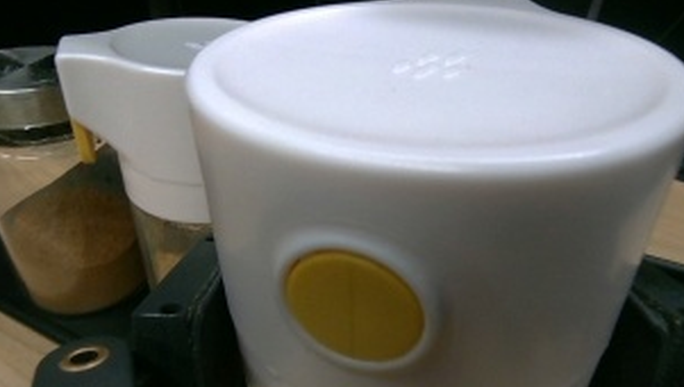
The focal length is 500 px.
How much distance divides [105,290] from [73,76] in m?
0.119

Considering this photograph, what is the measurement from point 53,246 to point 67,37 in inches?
3.85

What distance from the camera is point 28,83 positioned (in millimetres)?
179

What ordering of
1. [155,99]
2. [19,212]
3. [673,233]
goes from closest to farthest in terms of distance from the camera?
[155,99] → [19,212] → [673,233]

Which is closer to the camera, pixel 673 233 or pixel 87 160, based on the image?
pixel 87 160

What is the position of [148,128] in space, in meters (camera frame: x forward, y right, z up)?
(0.136, -0.052, 0.017)

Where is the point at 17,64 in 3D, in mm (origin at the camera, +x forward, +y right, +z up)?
(194, -123, 48)

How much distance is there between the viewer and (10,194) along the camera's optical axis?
0.191 metres

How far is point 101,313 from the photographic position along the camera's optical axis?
0.747 ft

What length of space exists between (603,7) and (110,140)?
1.829 m

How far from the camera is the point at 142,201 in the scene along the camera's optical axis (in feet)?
0.502

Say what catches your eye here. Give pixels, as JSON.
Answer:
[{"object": "white cap", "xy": [426, 212]}]

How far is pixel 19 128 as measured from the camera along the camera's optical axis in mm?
179

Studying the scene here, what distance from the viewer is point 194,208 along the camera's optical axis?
5.81 inches

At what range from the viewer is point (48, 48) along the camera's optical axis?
0.211 metres

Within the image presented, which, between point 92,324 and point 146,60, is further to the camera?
point 92,324

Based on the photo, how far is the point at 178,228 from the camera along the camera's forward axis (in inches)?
6.12
